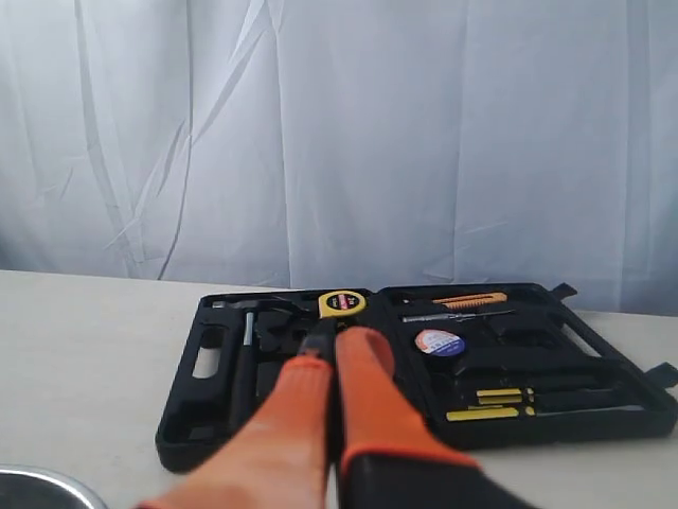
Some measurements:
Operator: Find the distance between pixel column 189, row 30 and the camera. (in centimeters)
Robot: 70.4
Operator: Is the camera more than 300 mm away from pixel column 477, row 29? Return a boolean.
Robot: True
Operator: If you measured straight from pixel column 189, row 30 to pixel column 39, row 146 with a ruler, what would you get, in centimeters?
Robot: 31.5
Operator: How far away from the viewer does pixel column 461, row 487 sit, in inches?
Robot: 2.5
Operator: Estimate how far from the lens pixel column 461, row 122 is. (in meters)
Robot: 0.673
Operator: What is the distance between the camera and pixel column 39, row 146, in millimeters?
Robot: 813
